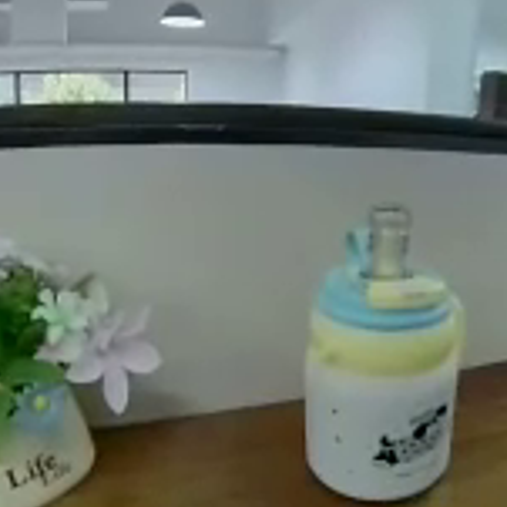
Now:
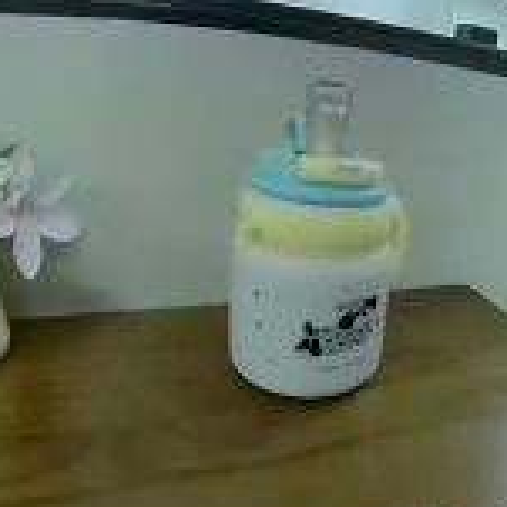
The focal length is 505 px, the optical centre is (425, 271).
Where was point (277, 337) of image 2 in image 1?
[354, 450]
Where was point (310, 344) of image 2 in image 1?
[387, 455]
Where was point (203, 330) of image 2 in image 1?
[277, 433]
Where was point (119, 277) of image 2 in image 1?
[189, 381]
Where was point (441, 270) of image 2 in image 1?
[496, 347]
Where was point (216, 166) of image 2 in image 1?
[278, 274]
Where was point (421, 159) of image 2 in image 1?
[471, 246]
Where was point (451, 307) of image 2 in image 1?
out of view
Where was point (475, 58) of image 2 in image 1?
out of view
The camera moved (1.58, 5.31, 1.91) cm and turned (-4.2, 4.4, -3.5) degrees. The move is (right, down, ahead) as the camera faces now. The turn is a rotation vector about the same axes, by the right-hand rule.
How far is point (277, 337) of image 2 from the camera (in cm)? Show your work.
Match in image 1: (354, 450)
Lens distortion: too large to triangulate
Estimated depth ≈ 32.7 cm
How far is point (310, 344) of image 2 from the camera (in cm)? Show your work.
Match in image 1: (387, 455)
Lens distortion: too large to triangulate
Estimated depth ≈ 32.9 cm
